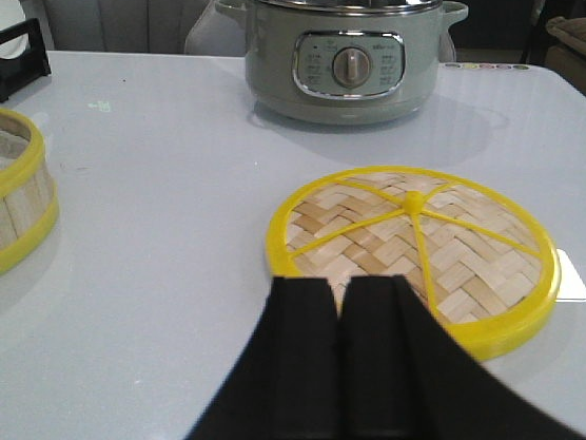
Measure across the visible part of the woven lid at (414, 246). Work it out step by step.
True size ≈ 21.4 cm
Edges: (289, 198), (554, 300)
Size in the image = sqrt((554 - 289)^2 + (300 - 198)^2) = 284 px
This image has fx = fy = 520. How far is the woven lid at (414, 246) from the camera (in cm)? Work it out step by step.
Depth = focal length * true size / size in the image = 520 * 21.4 / 284 = 39.2 cm
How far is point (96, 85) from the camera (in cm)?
71.9
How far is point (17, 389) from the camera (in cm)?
29.0
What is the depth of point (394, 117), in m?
0.61
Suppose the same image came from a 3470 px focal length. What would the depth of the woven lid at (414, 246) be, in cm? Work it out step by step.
Depth = focal length * true size / size in the image = 3470 * 21.4 / 284 = 261.5 cm
